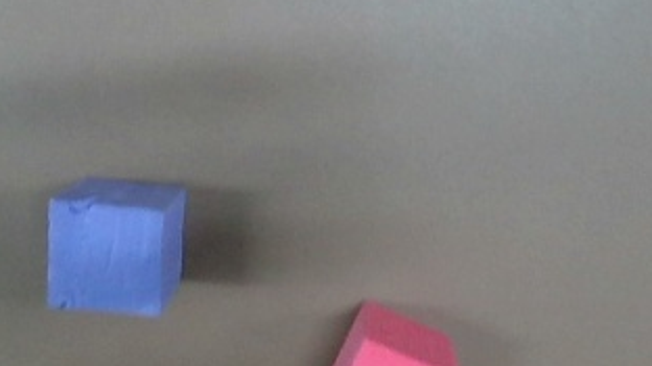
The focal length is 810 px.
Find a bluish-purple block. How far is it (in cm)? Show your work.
Pixel: (118, 231)
Endpoints: (110, 310), (118, 181)
Size in pixels = √((118 - 110)² + (310 - 181)²) = 129 px
Physical size ≈ 7.2 cm
Depth = focal length × physical size / size in pixels = 810 × 7.2 / 129 = 45.2 cm
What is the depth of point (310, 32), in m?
0.464
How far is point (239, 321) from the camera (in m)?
0.498
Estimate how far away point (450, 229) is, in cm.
48.7
